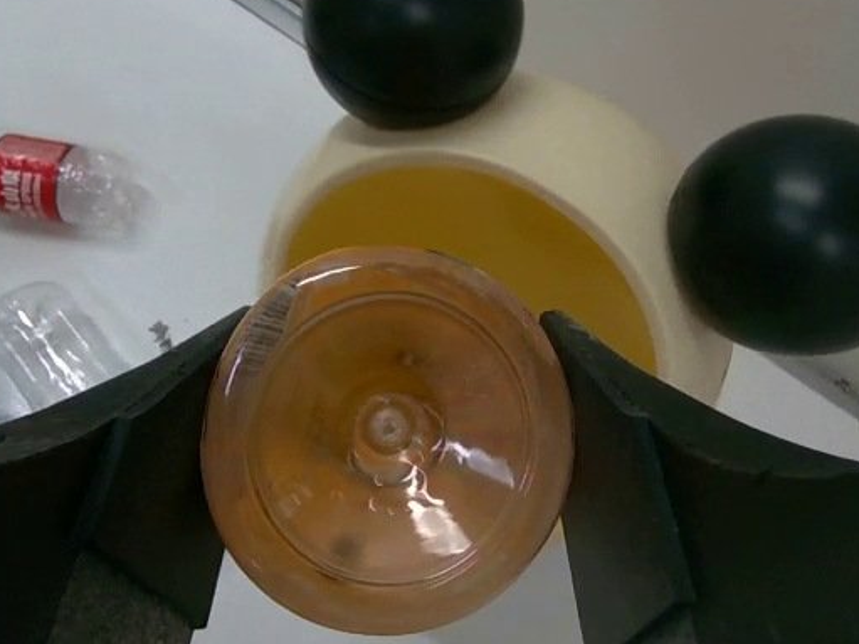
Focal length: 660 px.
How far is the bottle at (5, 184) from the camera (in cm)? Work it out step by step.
Physical size ≈ 6.1 cm
Edge pixels: (1, 212), (13, 134)
Apparent size = sqrt((13 - 1)^2 + (212 - 134)^2) = 79 px
Distance from the camera = focal length * physical size / apparent size = 660 * 6.1 / 79 = 51.0 cm
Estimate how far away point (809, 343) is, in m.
0.194
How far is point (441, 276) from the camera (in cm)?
11.4
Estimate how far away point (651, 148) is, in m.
0.239
